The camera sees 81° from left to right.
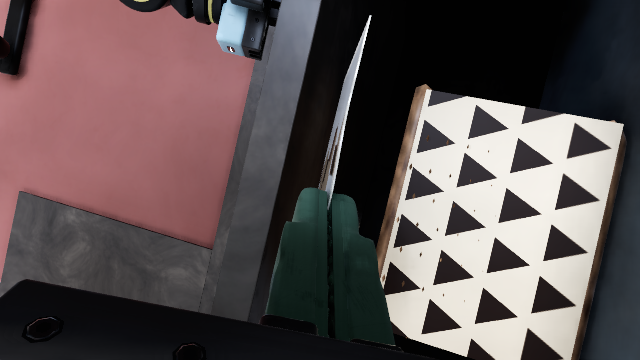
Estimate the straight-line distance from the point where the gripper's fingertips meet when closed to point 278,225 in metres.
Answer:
0.09

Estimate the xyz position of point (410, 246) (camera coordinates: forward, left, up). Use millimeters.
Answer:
(279, -68, -50)

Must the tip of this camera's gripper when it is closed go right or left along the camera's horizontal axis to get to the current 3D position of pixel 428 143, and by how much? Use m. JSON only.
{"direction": "right", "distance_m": 0.081}

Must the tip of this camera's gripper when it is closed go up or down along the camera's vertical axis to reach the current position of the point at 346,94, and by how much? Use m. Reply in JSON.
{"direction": "up", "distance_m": 0.051}

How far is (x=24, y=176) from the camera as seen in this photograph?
1032 millimetres

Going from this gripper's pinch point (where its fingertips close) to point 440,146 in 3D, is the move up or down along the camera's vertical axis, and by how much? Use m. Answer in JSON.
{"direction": "up", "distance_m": 0.038}

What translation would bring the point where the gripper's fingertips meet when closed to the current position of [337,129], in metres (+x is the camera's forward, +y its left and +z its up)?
(0.015, -0.006, 0.036)

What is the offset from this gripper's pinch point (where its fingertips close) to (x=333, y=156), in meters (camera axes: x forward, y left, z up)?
(0.004, -0.004, 0.023)

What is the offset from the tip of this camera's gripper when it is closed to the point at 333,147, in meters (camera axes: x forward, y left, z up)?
(0.014, -0.005, 0.028)

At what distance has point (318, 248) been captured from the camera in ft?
0.36

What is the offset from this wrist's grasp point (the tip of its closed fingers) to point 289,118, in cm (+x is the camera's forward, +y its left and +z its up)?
(6.7, 1.9, 4.9)

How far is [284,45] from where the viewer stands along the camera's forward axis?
220mm

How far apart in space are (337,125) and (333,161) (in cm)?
3.1

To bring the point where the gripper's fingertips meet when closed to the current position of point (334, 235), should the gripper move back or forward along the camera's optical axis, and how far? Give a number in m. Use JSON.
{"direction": "back", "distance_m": 0.033}

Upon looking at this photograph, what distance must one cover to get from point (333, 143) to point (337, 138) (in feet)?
0.06

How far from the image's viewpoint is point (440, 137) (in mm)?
281

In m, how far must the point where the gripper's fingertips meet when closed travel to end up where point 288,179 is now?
0.09

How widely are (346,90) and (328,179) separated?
0.147ft

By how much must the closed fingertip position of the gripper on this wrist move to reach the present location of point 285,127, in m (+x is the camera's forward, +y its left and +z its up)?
(0.067, 0.022, 0.044)

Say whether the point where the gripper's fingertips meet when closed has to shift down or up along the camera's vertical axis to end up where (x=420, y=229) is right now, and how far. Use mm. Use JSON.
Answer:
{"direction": "down", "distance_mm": 24}
